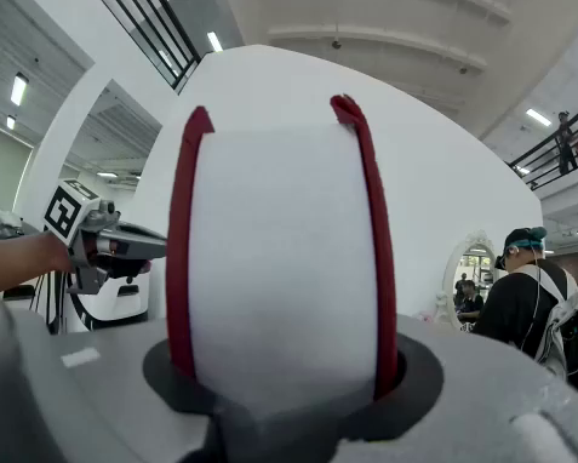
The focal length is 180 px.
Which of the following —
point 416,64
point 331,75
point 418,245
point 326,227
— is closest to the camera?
point 326,227

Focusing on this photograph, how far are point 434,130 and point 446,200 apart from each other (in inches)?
24.12

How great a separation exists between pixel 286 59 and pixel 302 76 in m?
0.361

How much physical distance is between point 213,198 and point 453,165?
169.7 centimetres

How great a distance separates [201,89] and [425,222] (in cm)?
228.8

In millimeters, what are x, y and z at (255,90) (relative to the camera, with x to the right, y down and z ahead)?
(-302, -1228, 1323)

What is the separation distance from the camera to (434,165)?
1083 millimetres

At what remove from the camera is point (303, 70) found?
130.1 centimetres

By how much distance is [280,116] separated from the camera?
1.240m

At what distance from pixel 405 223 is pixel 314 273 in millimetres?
1256

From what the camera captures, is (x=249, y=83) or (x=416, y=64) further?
(x=416, y=64)

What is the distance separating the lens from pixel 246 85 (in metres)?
1.347

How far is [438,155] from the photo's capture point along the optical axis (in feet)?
3.566

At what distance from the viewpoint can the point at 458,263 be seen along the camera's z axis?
3.113 ft

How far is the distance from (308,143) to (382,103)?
5.591ft

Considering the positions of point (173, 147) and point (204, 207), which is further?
point (173, 147)

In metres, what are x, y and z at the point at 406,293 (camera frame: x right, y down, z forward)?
(0.740, 0.406, 1.021)

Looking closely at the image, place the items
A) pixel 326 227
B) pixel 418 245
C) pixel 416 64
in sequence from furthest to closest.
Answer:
pixel 416 64 > pixel 418 245 > pixel 326 227

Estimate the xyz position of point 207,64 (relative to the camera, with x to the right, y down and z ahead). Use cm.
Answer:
(-95.6, -190.8, 153.0)

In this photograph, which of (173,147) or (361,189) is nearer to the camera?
(361,189)

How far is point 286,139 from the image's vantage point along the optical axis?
6.9 cm

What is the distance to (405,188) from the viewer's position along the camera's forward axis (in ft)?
3.595

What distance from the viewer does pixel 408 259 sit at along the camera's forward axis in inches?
41.05
